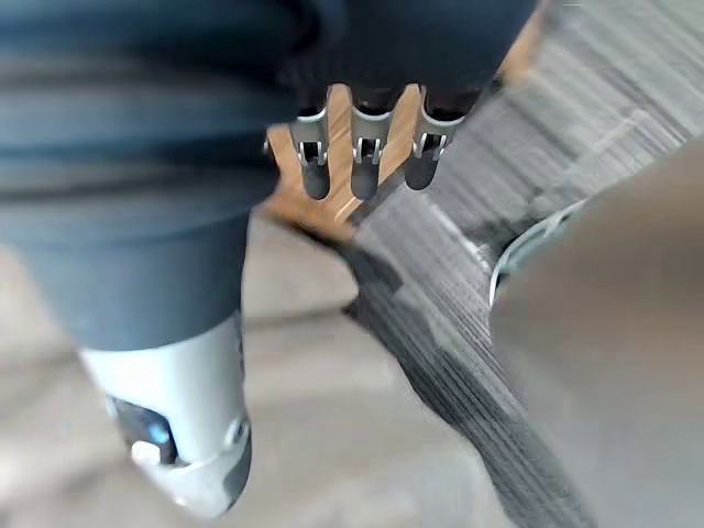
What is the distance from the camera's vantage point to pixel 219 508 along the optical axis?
0.081 metres

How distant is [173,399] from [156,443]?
0.038 ft

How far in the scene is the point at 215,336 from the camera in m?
0.064

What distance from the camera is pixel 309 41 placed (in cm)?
5.2

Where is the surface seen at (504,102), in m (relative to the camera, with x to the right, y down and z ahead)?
(0.297, -0.321, 0.612)

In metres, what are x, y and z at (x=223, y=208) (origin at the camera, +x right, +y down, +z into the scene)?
(-0.019, -0.011, 0.052)

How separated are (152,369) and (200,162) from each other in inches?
1.51

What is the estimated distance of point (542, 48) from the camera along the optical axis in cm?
60.6

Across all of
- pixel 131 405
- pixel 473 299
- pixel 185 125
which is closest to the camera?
pixel 185 125

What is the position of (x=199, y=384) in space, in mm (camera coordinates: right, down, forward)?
(-28, 21, 66)

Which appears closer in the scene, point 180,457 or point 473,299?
point 180,457

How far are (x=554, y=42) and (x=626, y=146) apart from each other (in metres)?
0.236

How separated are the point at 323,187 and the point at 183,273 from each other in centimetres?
13.2

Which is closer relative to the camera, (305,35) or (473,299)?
(305,35)

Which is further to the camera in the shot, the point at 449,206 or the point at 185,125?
the point at 449,206

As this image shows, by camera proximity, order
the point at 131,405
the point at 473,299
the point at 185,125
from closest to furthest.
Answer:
the point at 185,125 < the point at 131,405 < the point at 473,299

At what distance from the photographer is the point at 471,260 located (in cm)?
59.4

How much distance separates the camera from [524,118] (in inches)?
23.49

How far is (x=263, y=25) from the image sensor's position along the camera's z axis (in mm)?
43

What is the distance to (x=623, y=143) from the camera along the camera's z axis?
0.547m

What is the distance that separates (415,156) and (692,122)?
2.236 feet

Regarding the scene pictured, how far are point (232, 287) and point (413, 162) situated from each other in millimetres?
125

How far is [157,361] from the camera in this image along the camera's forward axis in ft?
0.198
